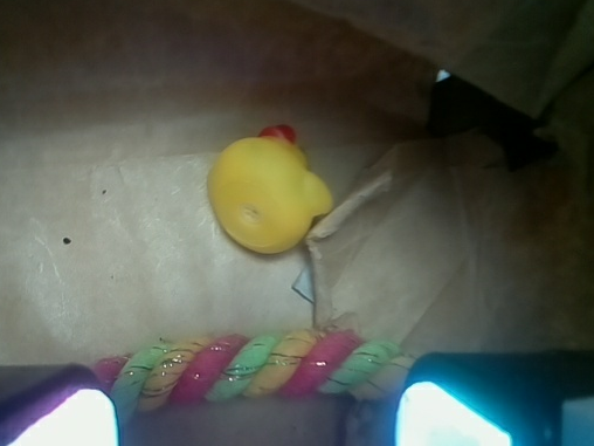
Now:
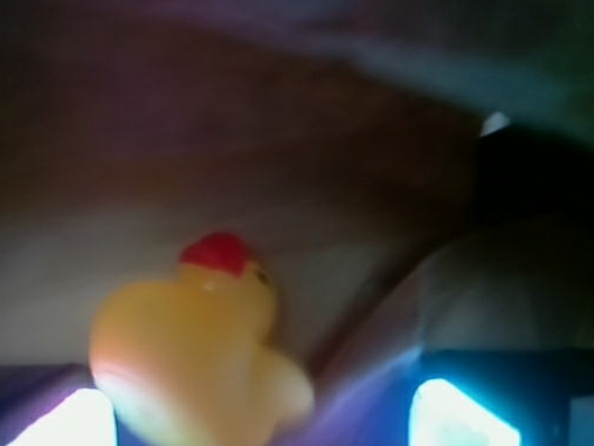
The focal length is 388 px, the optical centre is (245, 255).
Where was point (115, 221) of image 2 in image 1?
[207, 123]
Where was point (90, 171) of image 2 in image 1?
[194, 91]
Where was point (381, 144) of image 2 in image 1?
[372, 86]
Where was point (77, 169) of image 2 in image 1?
[186, 89]
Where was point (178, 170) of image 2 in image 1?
[247, 94]
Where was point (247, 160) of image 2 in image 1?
[289, 91]
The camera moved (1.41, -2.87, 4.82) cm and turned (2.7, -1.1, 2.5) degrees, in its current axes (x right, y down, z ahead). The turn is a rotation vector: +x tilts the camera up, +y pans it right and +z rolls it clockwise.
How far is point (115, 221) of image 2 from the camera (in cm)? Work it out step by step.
Same point in image 1: (207, 123)
Lens distortion: small
With the camera's turn undone = (207, 123) rotated by (-2.7, 1.1, -2.5) degrees = (210, 145)
Shift in x = 210 - 115 = 95 px
Pixels from centre = 210 - 245 = -35 px
Depth = (focal length * move right - pixels from centre * move ahead) / shift = (388 * 1.41 - (-35) * 4.82) / 95 = (547.08 - (-168.7)) / 95 = 715.78 / 95 = 7.5 cm
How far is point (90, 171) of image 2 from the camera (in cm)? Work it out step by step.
Same point in image 1: (194, 91)
Lens distortion: small
With the camera's turn undone = (194, 91) rotated by (-2.7, 1.1, -2.5) degrees = (196, 115)
Shift in x = 196 - 90 = 106 px
Pixels from centre = 196 - 245 = -49 px
Depth = (focal length * move right - pixels from centre * move ahead) / shift = (388 * 1.41 - (-49) * 4.82) / 106 = (547.08 - (-236.18)) / 106 = 783.26 / 106 = 7.4 cm
